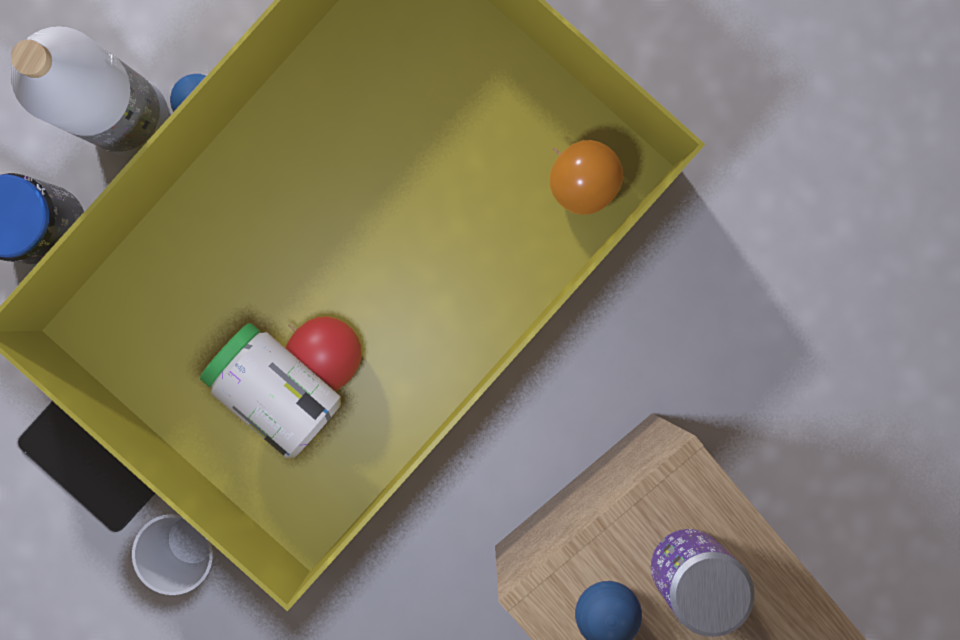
Prompt: Depth to the can at (702, 583), please.
Response: 1.00 m

Prompt: how far apart the can at (702, 583) and the cup at (171, 555)
Response: 0.64 m

Prompt: The jar at (270, 390) and the phone at (84, 468): distance?
Response: 0.28 m

Prompt: Of the phone at (84, 468) and pixel (767, 538), which one is farther from the camera?
Response: the phone at (84, 468)

Prompt: I want to know how far pixel (703, 217) is from pixel (404, 258).
Response: 0.33 m

Prompt: Depth estimate for pixel (404, 258), please.
Response: 1.40 m

Prompt: Check whether the distance from the camera to the cup at (171, 555) is below 0.76 m.
Response: no

